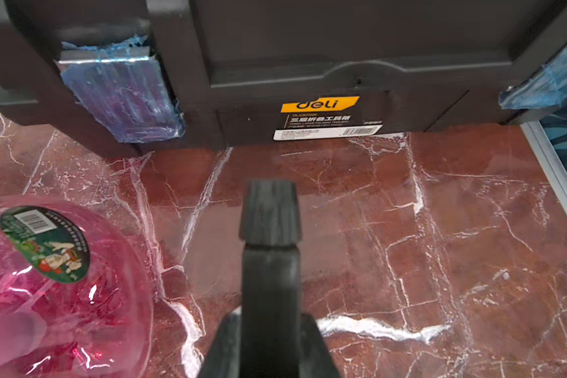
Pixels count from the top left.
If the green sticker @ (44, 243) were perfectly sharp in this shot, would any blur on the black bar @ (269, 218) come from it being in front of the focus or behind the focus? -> in front of the focus
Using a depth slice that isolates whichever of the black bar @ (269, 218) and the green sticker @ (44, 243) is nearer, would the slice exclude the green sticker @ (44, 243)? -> yes
